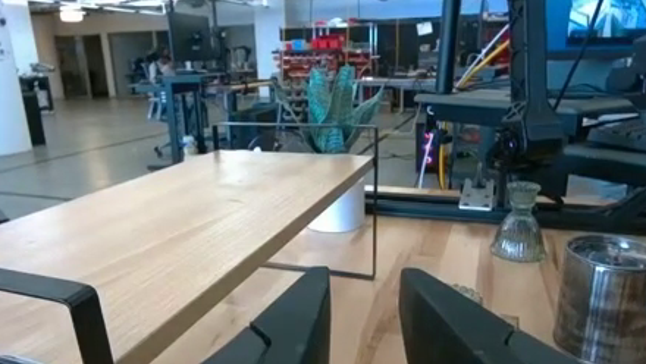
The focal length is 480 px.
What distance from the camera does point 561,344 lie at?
0.402 m

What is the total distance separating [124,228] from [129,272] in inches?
2.71

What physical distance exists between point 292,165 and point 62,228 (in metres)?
0.216

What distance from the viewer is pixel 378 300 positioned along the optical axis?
49.4 cm

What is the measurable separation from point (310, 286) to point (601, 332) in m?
0.368

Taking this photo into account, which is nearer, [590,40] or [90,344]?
[90,344]

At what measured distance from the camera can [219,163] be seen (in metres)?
0.477

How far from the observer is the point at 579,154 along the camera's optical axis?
81.6cm

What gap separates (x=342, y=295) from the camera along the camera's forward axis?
507 millimetres

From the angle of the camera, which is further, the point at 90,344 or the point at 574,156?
the point at 574,156

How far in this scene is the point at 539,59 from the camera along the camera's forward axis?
63.5cm

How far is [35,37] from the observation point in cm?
433.6

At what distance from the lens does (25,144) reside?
3.909 meters

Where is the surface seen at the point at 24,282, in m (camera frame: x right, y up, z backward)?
(-0.108, -0.036, -0.169)

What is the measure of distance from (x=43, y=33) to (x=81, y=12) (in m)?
0.416

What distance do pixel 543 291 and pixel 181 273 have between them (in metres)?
0.409

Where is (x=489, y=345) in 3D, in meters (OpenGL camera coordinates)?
(0.024, -0.024, -0.067)

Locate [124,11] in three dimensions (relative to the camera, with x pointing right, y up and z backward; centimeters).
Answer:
(-178.8, 153.4, -432.2)

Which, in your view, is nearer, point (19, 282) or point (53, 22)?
point (19, 282)

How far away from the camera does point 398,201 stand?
75.2 cm

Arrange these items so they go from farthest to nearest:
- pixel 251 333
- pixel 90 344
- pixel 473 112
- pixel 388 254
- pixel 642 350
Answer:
pixel 473 112
pixel 388 254
pixel 642 350
pixel 90 344
pixel 251 333

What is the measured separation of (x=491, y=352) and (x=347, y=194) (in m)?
0.605

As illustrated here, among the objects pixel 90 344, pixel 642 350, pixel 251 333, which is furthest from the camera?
pixel 642 350
